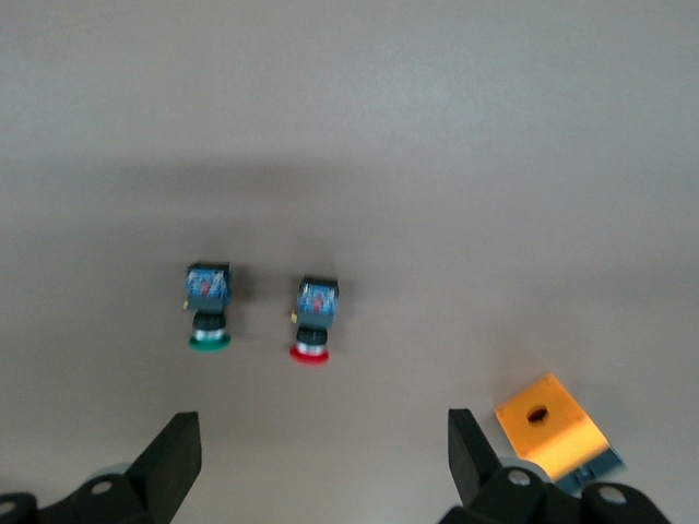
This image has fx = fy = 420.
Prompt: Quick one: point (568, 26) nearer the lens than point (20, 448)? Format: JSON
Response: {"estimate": true}

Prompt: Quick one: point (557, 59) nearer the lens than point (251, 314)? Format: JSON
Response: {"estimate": true}

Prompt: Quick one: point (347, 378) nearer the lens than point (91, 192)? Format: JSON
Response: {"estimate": false}

